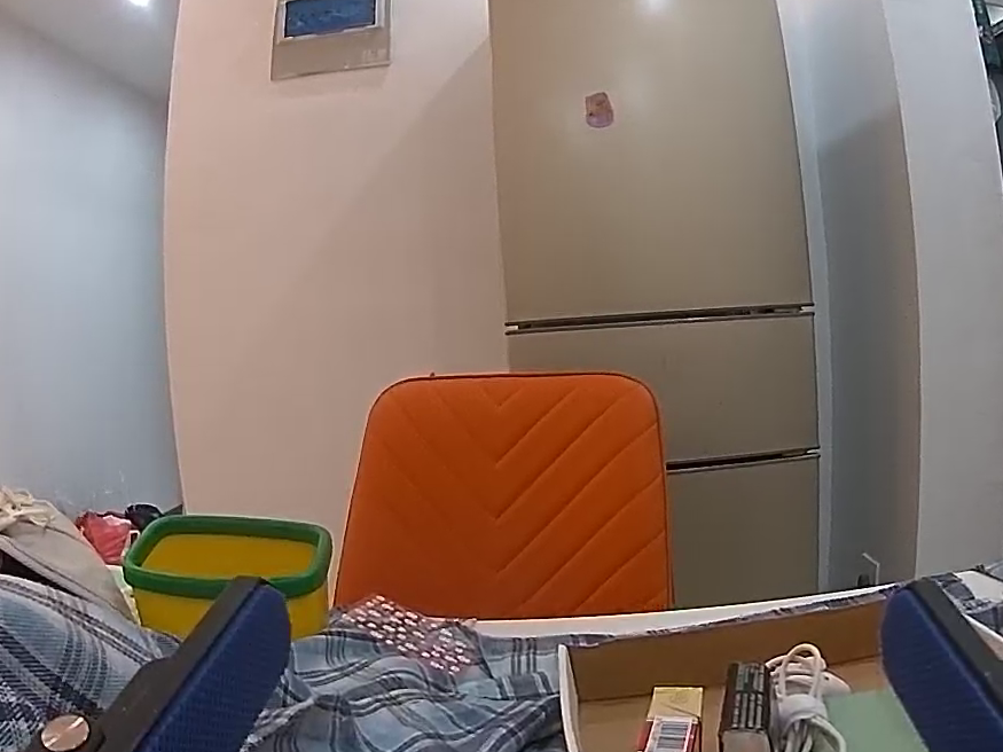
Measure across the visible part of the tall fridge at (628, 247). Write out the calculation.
Actual size ≈ 50.2 cm
Edges: (504, 255), (806, 237)
Apparent size = √((806 - 504)² + (255 - 237)²) = 303 px
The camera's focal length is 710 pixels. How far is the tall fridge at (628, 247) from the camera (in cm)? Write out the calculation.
Depth = focal length × actual size / apparent size = 710 × 50.2 / 303 = 117.6 cm
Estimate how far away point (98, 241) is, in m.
2.683
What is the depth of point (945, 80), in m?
1.189
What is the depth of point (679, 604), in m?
1.153
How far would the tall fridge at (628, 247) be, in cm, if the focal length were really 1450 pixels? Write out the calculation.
Depth = focal length × actual size / apparent size = 1450 × 50.2 / 303 = 240.2 cm
